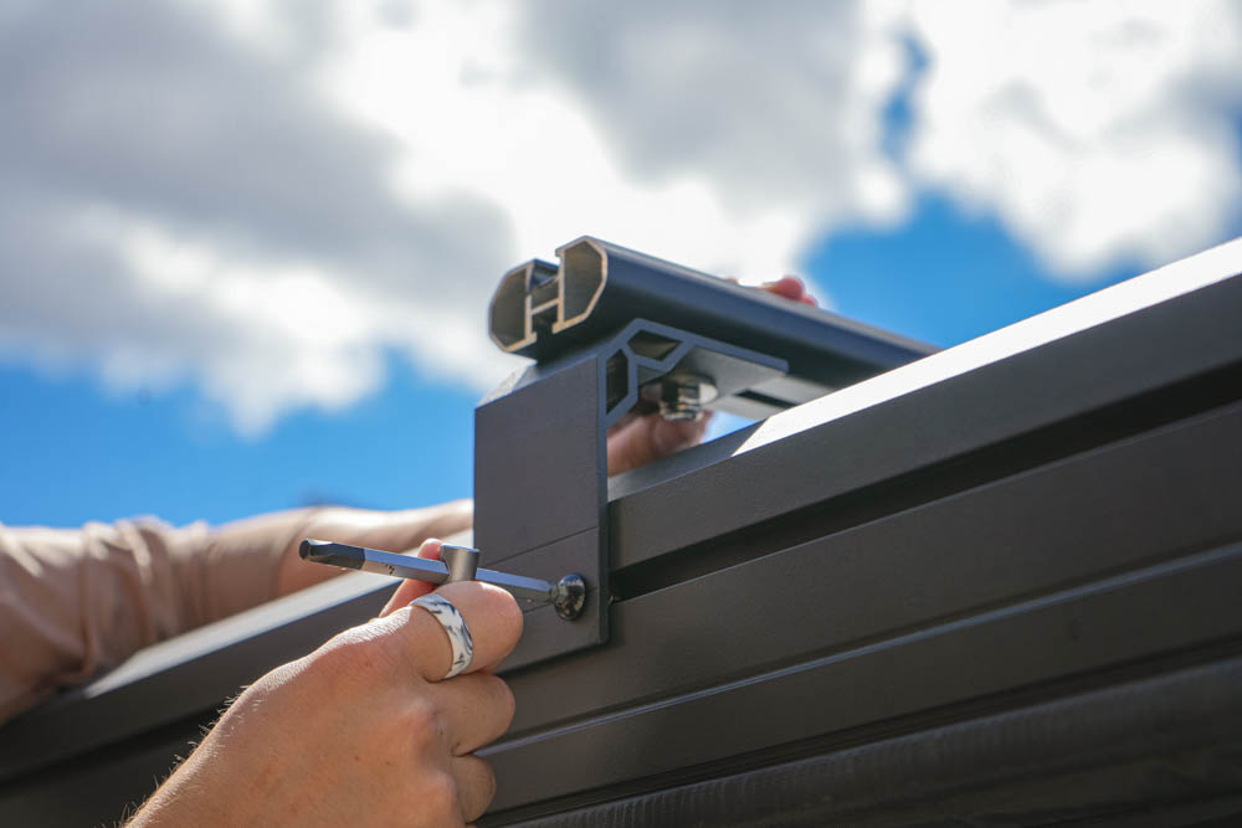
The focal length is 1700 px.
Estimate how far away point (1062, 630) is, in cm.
36.8
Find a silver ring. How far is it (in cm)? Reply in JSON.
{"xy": [451, 630], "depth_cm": 43.3}
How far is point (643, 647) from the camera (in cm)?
43.0
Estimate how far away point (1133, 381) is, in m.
0.365
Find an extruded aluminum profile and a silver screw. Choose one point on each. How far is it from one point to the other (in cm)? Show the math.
Extruded aluminum profile: at (689, 307), depth ≈ 48.3 cm
Silver screw: at (681, 395), depth ≈ 50.9 cm
Gap across the image ≈ 2.5 cm
Depth gap = 50.9 - 48.3 = 2.6 cm
Distance = √(gap across the image² + depth gap²) = √(2.5² + 2.6²) = 3.6 cm
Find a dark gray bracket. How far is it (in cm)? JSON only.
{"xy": [574, 463], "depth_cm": 45.6}
